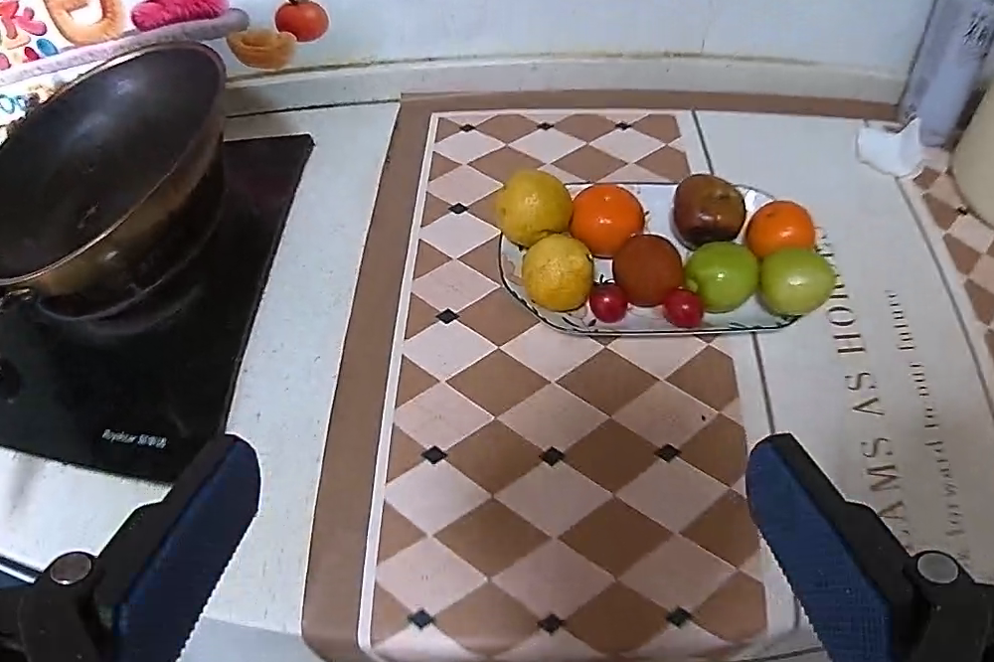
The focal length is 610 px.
Looking at the picture, what's the actual width of the brown fruit at x=646, y=265? Reply in plain English.
=> Around 0.053 meters, I'd say.
What's the z-distance of the white tissue at x=895, y=154 from the camera? Reply in plain English.
=> Roughly 0.573 meters from the viewpoint.
How far off is the black wok from whoever took this picture? Reply in plain English.
=> 0.537 meters, roughly.
